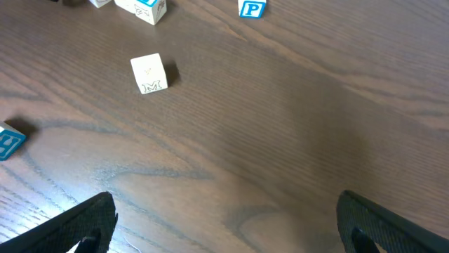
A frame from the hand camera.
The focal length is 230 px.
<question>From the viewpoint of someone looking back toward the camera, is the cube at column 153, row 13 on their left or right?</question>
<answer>right</answer>
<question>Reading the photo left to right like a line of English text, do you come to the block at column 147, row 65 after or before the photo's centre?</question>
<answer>before</answer>
